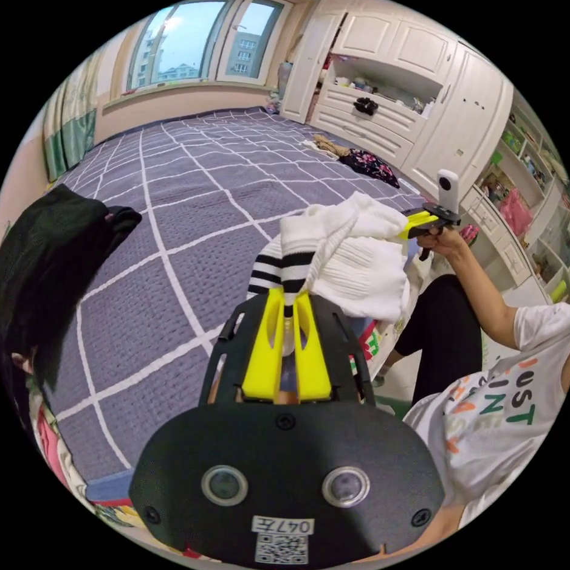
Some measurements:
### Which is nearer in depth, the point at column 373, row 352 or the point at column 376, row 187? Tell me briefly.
Closer: the point at column 373, row 352

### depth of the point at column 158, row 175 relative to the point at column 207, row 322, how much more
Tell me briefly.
About 14.5 cm.

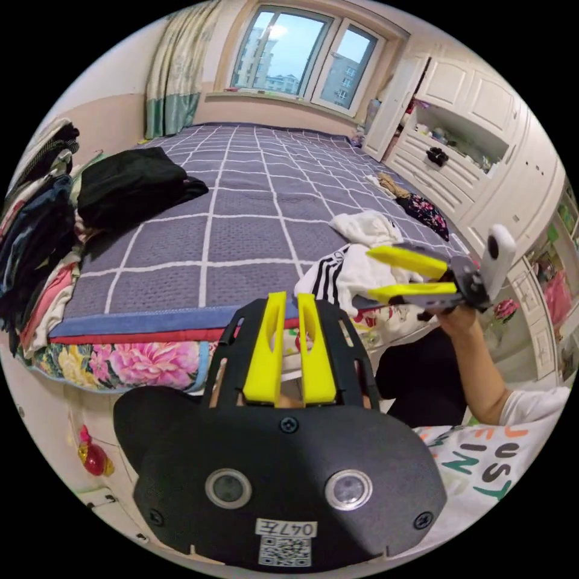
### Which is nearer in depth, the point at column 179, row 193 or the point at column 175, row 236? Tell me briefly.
Closer: the point at column 175, row 236

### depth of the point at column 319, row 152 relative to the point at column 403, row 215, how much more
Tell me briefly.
About 26.3 cm.

